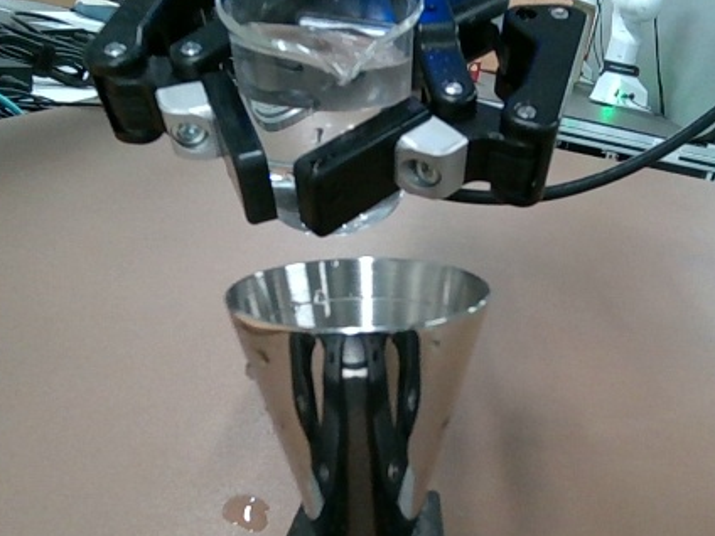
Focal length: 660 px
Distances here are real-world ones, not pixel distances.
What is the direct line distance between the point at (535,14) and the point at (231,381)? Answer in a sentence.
A string stretched from the point at (535,14) to the point at (231,381) would measure 21.2 cm.
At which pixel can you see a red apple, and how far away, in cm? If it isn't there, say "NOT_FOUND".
NOT_FOUND
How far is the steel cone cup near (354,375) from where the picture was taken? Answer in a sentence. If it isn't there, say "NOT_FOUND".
The distance between the lens and the steel cone cup near (354,375) is 10.0 cm.
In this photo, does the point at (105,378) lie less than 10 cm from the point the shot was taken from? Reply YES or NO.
NO
